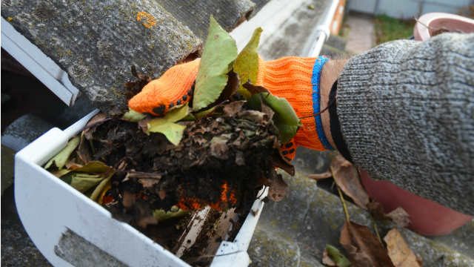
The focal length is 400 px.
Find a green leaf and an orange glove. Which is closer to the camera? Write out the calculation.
Green leaf: pixel (214, 66), depth ~ 35.0 cm
Orange glove: pixel (269, 77), depth ~ 41.9 cm
Comparison: 35.0 < 41.9
Answer: green leaf
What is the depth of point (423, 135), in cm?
32.2
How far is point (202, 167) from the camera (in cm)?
32.5
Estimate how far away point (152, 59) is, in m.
0.398
